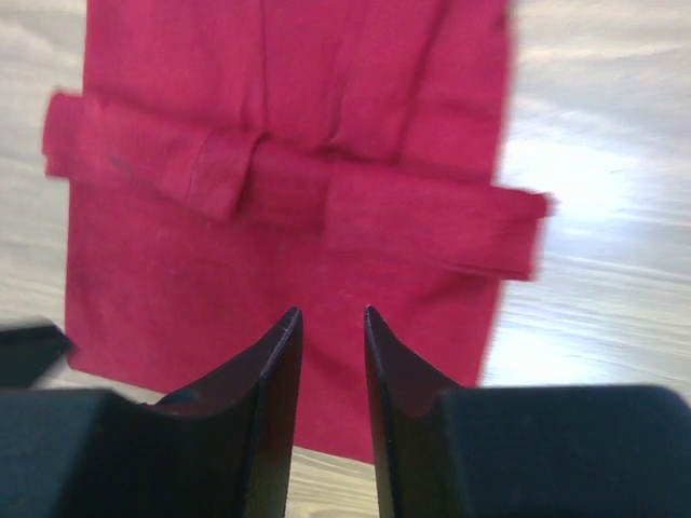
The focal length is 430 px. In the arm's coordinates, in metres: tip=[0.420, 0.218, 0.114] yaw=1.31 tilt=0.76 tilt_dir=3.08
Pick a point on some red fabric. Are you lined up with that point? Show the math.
Red fabric: pixel (265, 157)
Going straight down, the gripper lands at: (367, 276)
Error right in the picture ≈ -0.051 m
Error up in the picture ≈ 0.064 m
Picture right, in the arm's axes = (cos(yaw), sin(yaw)) = (cos(1.31), sin(1.31)) = (0.258, 0.966)
Picture up, in the arm's axes = (-sin(yaw), cos(yaw)) = (-0.966, 0.258)
Move = error right · picture right + error up · picture up = -0.051 · (0.258, 0.966) + 0.064 · (-0.966, 0.258) = (-0.075, -0.033) m
New position = tip + move = (0.420, 0.218) + (-0.075, -0.033) = (0.345, 0.185) m
Length of the move = √((-0.075)² + (-0.033)²) = 0.082 m
Lined up (within 0.02 m)? 0.082 ≥ 0.02, so no
